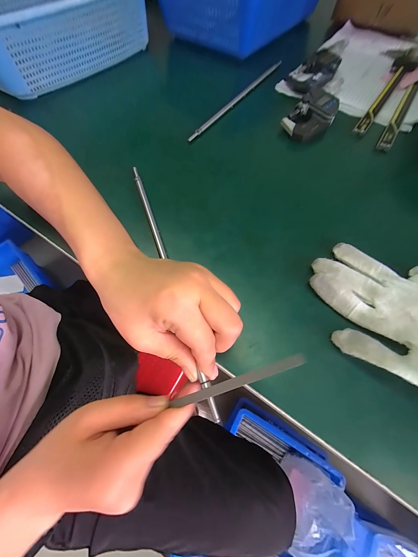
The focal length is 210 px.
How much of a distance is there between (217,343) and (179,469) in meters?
0.294

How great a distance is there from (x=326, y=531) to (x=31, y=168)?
29.14 inches

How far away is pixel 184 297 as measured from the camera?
5.30 inches

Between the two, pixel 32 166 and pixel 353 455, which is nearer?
pixel 353 455

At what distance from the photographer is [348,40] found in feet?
1.291

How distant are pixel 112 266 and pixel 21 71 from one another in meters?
0.368

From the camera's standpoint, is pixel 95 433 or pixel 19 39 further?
pixel 19 39

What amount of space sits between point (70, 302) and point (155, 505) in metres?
0.323

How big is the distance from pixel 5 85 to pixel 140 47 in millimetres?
245

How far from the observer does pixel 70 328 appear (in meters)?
0.303

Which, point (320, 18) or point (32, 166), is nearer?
point (32, 166)

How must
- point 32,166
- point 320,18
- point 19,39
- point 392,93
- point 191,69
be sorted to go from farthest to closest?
point 320,18, point 191,69, point 392,93, point 19,39, point 32,166

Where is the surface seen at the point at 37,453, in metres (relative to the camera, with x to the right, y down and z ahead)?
(-0.118, 0.120, 0.146)

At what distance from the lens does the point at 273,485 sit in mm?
319

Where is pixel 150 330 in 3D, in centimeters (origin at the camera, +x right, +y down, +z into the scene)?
(-4.2, 3.8, 15.2)

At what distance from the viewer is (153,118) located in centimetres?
52.7

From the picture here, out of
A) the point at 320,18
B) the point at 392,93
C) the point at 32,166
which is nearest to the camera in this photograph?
the point at 32,166

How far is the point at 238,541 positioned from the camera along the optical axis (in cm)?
28.2

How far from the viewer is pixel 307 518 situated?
1.444 ft

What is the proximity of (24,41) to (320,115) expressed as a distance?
0.406 meters

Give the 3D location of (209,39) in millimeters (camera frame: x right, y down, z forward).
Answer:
(1, -438, 391)

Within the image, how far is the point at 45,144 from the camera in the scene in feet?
0.658

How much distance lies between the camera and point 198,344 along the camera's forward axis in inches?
5.57
